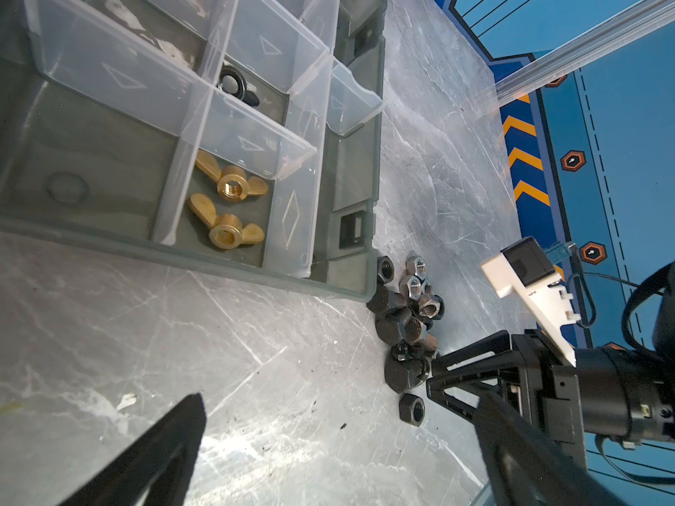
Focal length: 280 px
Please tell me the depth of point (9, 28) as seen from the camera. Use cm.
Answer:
10.3 cm
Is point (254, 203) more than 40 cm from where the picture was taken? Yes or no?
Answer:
no
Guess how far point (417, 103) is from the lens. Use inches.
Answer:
15.4 in
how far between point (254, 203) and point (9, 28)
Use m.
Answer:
0.121 m
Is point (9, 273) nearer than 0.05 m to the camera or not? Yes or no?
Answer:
no
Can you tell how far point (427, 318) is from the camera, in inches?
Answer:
11.9 in
